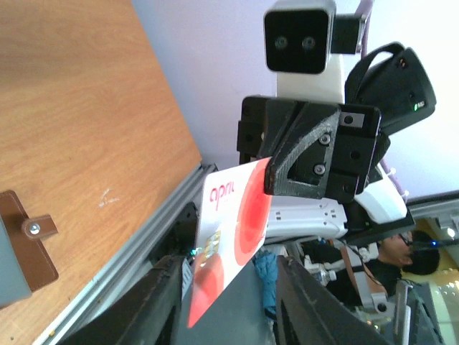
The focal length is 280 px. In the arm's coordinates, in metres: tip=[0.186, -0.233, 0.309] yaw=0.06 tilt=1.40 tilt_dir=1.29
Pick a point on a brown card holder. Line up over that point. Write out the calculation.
Brown card holder: pixel (26, 231)
Where the gripper would land: (208, 274)
Error right in the picture ≈ 0.033 m (measured in the arm's xy plane; from this camera angle, the point appears left of the landing spot)
Error up in the picture ≈ 0.090 m
Picture right, in the arm's axes = (cos(yaw), sin(yaw)) = (cos(0.06), sin(0.06)) = (0.998, 0.060)
Picture up, in the arm's axes = (-sin(yaw), cos(yaw)) = (-0.060, 0.998)
Move = error right * picture right + error up * picture up = 0.033 * (0.998, 0.060) + 0.090 * (-0.060, 0.998) = (0.028, 0.092) m
New position = tip + move = (0.186, -0.233) + (0.028, 0.092) = (0.214, -0.141) m
Length of the move = sqrt(0.028^2 + 0.092^2) = 0.096 m
Lined up already (within 0.02 m)? 0.096 >= 0.02, so no
